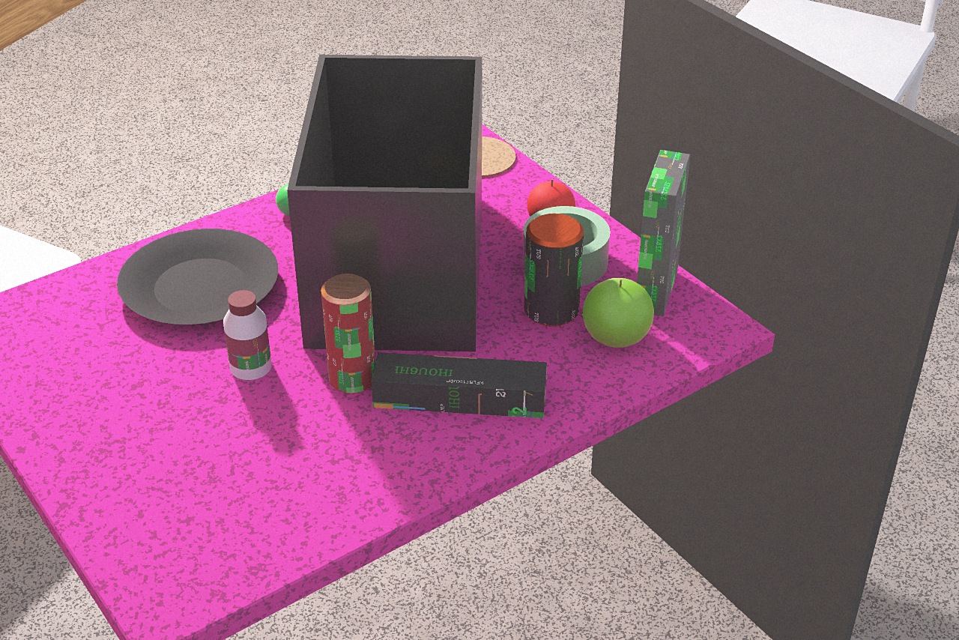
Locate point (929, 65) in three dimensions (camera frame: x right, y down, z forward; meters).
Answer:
(1.295, -0.732, 4.020)

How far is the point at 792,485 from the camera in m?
2.211

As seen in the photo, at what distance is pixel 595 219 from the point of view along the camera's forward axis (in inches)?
68.56

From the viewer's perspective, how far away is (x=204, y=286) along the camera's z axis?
170.6 centimetres

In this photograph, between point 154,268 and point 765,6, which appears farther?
point 765,6

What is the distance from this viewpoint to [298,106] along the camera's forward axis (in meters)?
3.839

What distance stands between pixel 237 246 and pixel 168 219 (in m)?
1.727

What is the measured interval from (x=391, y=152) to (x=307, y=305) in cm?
30.2

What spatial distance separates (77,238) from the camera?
335.1cm

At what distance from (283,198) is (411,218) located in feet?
1.161

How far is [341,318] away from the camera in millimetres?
1487

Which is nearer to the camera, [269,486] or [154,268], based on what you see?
[269,486]

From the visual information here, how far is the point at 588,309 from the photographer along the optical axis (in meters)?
1.593

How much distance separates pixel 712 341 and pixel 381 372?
395mm

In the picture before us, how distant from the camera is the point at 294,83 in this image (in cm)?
393.6

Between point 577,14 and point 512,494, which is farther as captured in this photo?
point 577,14

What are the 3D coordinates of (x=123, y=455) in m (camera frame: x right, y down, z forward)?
(-0.378, 0.144, 1.483)
